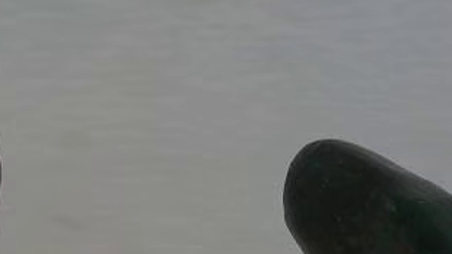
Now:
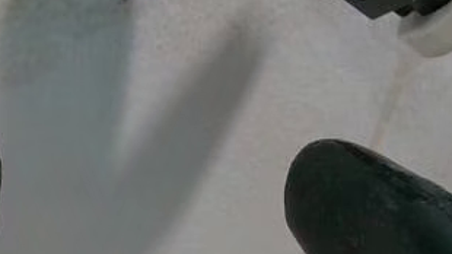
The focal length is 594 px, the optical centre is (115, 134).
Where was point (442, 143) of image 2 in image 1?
out of view
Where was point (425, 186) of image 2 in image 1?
on the gripper
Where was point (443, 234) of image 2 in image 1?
on the gripper
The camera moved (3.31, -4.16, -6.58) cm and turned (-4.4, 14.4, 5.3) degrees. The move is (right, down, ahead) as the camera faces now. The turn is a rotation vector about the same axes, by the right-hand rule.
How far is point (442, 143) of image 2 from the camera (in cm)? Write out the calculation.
Same point in image 1: out of view, so can't triangulate
Depth ≈ 40.3 cm
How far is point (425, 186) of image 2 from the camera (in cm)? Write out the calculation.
Same point in image 1: it moves with the camera, so can't triangulate
Depth ≈ 8.1 cm
